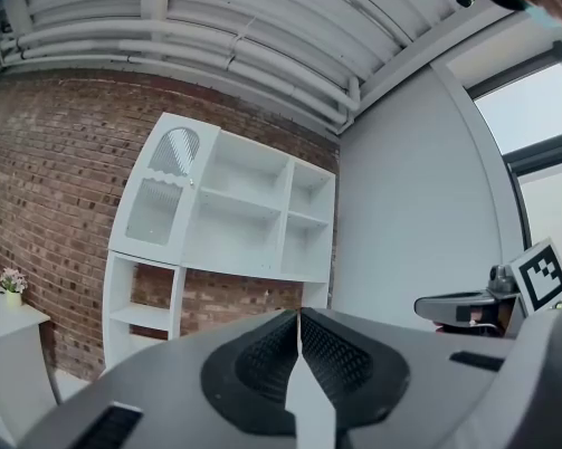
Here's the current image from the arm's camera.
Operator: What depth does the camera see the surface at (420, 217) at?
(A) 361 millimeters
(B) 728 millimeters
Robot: B
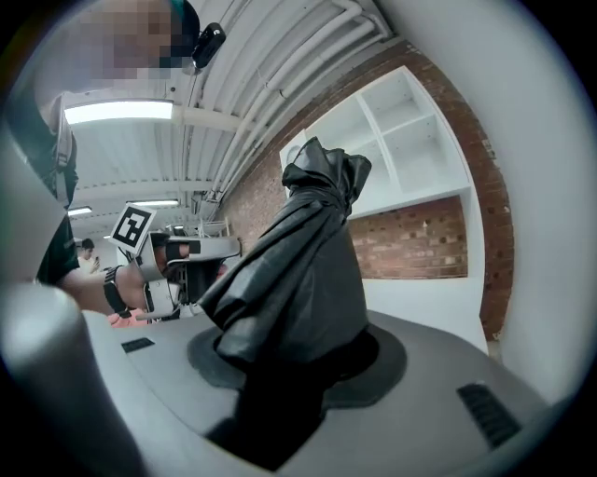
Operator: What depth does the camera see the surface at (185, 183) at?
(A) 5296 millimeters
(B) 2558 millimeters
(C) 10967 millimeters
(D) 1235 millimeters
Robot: B
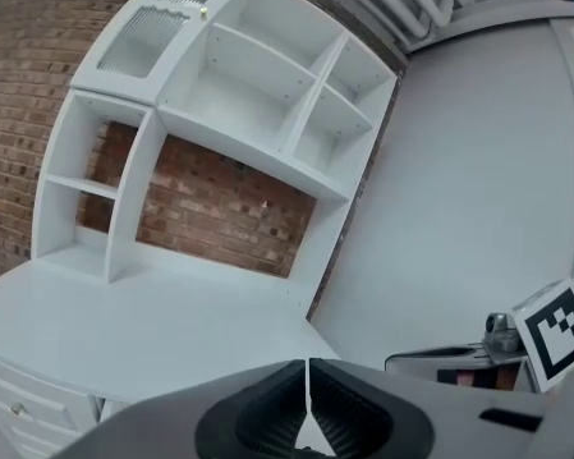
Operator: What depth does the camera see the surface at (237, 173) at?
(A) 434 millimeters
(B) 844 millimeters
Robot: B
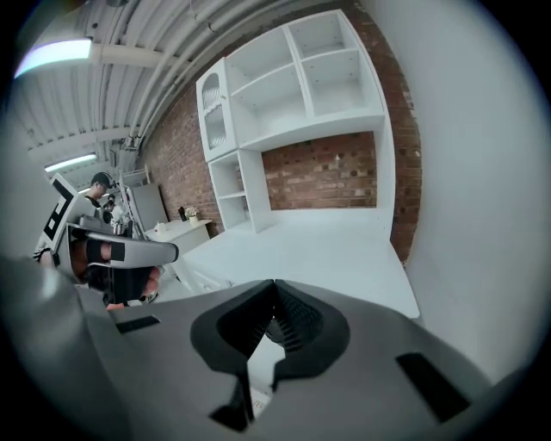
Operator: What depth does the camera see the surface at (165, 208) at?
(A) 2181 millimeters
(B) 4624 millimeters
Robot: A
